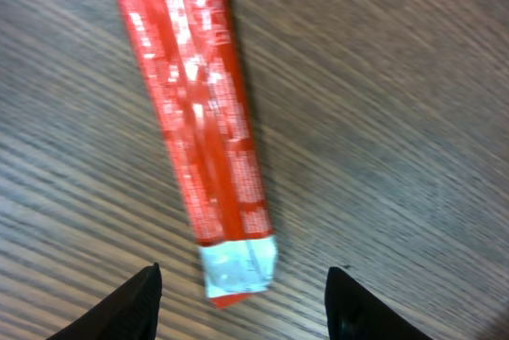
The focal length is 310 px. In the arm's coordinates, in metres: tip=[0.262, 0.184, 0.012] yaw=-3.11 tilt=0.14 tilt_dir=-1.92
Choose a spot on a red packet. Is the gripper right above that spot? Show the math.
Red packet: pixel (180, 28)
Spot straight below the gripper: (241, 264)
Error right in the image ≈ -0.017 m
Error up in the image ≈ 0.074 m
Image right, in the arm's axes = (cos(yaw), sin(yaw)) = (cos(-3.11), sin(-3.11)) = (-1.000, -0.032)
Image up, in the arm's axes = (-sin(yaw), cos(yaw)) = (0.032, -1.000)
Move = error right × image right + error up × image up = -0.017 × (-1.000, -0.032) + 0.074 × (0.032, -1.000) = (0.019, -0.073) m
Target = tip + move = (0.262, 0.184) + (0.019, -0.073) = (0.281, 0.111) m
Length of the move = √(0.019² + (-0.073)²) = 0.075 m
Lined up (within 0.02 m)? 0.075 ≥ 0.02, so no
